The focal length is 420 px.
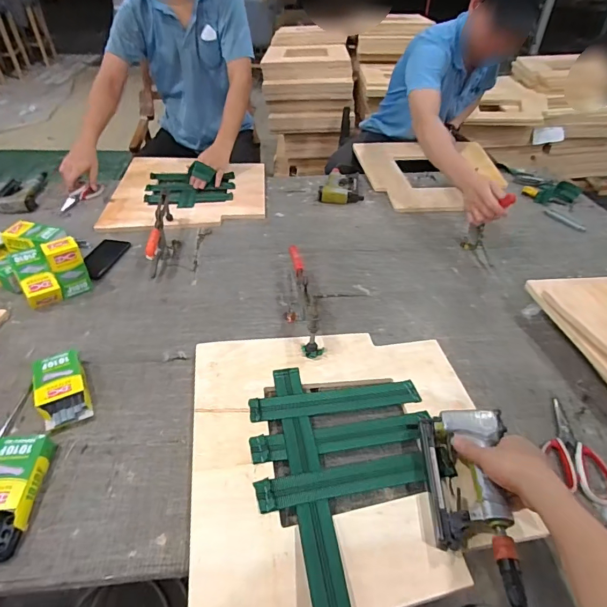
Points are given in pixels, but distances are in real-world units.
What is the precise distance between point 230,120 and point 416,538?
4.242ft

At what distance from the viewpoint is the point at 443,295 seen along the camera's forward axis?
3.210 ft

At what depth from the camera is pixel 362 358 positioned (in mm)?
796

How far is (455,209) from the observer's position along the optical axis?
123.3 centimetres

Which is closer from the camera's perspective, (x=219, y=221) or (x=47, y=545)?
(x=47, y=545)

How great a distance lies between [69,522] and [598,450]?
0.800 meters

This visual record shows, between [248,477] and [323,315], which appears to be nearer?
[248,477]

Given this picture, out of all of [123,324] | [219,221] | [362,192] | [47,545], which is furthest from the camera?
[362,192]

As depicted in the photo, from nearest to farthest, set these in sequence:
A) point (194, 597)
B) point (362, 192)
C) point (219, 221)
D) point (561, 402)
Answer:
point (194, 597) → point (561, 402) → point (219, 221) → point (362, 192)

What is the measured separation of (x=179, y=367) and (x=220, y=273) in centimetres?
30.3

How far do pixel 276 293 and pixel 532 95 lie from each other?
2.234 metres

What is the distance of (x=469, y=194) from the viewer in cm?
103.0

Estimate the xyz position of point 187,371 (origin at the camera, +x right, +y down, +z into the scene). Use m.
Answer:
(-0.215, 0.126, 0.774)

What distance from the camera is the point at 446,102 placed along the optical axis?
146.2cm

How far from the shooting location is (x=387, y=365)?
0.781 metres

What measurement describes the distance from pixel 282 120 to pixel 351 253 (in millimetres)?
1284

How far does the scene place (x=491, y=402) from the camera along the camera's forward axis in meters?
0.742

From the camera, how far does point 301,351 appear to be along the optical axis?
2.633 feet

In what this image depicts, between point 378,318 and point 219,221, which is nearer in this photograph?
point 378,318

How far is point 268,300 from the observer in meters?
0.941

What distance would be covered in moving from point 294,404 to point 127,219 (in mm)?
797

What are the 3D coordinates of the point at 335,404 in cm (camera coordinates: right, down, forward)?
(5.6, 17.4, 71.8)

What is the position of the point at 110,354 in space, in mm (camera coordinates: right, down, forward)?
(-375, 99, 808)
